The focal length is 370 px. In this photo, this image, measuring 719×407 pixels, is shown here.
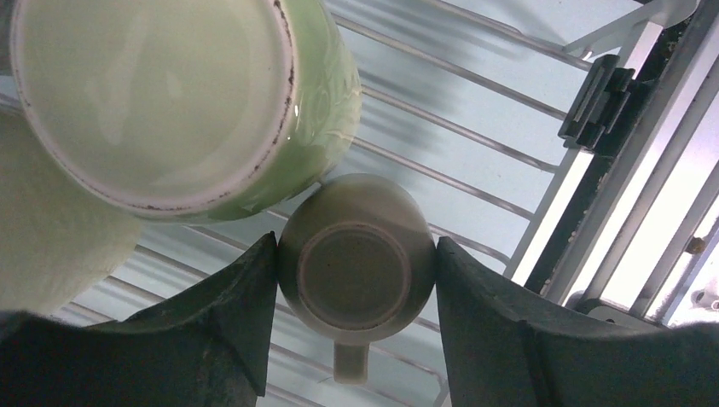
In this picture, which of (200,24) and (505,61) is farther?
(505,61)

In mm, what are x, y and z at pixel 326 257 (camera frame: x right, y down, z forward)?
(-11, 17, 119)

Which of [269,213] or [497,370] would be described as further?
[269,213]

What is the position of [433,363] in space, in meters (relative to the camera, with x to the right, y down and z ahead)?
(0.048, 0.103, 0.235)

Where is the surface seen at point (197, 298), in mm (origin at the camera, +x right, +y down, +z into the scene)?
(-38, 22, 86)

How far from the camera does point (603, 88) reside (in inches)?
4.97

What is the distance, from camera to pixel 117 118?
0.09 metres

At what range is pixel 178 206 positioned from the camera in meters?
0.09

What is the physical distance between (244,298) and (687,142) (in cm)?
24.7

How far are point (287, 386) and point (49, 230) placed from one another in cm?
17.2

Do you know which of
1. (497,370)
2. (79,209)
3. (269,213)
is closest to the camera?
(497,370)

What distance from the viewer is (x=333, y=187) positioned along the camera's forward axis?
133mm

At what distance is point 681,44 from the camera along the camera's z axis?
20.0cm

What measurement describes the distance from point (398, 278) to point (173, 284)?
7.19 inches

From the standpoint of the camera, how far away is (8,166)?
0.12 m

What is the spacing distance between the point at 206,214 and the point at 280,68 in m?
0.04

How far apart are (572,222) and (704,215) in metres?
0.07

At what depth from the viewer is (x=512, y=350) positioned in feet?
0.24

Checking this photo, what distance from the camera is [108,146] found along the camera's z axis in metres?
0.09

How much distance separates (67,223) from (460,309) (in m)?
0.15

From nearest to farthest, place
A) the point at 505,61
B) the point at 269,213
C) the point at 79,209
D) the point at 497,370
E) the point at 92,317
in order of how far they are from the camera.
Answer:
1. the point at 497,370
2. the point at 79,209
3. the point at 505,61
4. the point at 269,213
5. the point at 92,317

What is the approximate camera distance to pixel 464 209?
0.717 ft

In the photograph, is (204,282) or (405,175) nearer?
(204,282)
